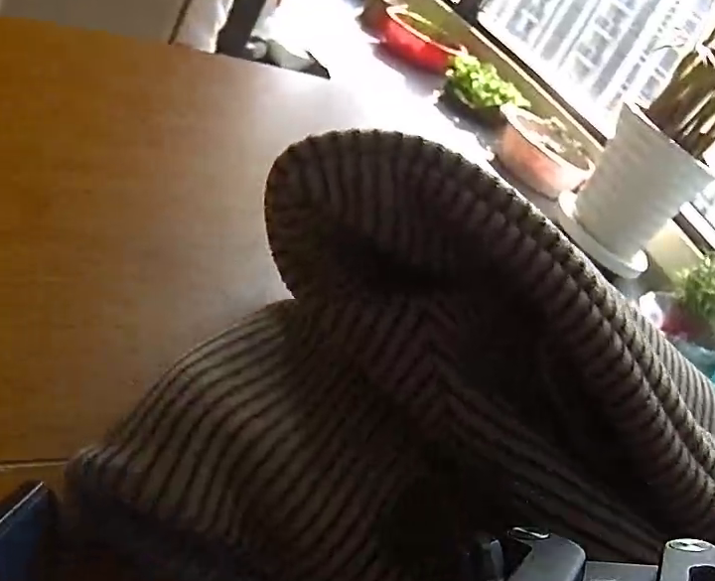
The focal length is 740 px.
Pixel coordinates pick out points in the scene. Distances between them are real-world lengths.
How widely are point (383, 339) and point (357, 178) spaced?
0.113 feet

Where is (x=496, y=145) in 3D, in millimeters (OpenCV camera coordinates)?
(469, -477, 2422)

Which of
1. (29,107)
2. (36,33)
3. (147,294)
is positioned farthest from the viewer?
(36,33)

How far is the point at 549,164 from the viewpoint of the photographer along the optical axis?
2.23 m

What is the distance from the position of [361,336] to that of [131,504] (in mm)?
58

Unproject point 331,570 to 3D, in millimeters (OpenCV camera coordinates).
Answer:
(-4, 54, 137)

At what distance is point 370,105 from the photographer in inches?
18.80

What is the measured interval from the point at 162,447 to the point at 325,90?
0.36 m

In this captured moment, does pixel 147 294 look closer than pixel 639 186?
Yes

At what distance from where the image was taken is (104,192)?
0.868ft

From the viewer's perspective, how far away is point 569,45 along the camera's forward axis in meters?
2.69

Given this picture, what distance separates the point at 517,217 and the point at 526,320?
21 mm

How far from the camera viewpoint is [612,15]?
2.52 meters

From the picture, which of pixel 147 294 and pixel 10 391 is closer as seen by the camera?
pixel 10 391

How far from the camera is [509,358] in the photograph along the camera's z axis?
14.9 centimetres

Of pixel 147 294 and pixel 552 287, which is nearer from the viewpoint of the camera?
pixel 552 287

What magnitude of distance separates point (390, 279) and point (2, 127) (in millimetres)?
191

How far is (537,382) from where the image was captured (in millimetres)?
145

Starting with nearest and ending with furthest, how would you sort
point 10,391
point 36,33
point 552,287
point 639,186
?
point 552,287 < point 10,391 < point 36,33 < point 639,186

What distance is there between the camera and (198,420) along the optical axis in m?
0.14

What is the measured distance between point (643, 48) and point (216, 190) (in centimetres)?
251.9

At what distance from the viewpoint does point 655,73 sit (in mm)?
2366

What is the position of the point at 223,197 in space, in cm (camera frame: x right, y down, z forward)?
(-5.5, -3.9, 30.4)
